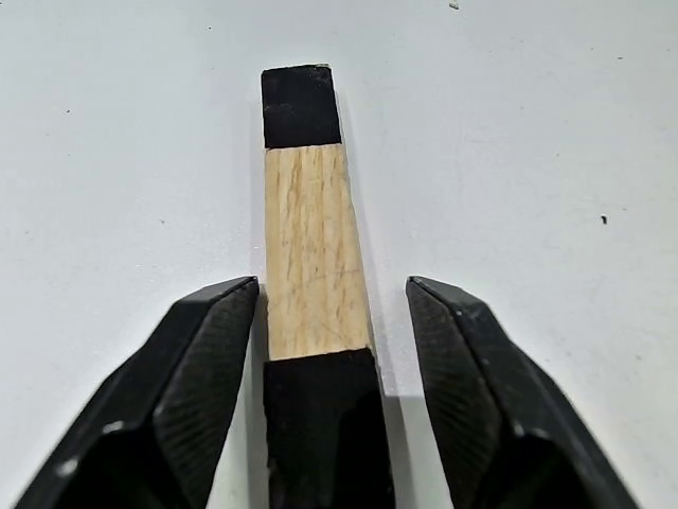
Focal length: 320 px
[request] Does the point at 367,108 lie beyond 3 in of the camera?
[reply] yes
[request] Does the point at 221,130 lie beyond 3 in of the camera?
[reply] yes
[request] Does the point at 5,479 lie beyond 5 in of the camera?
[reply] no
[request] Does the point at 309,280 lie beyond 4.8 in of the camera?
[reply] no
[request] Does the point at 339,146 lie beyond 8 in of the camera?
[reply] no
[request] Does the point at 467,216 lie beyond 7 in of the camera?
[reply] no
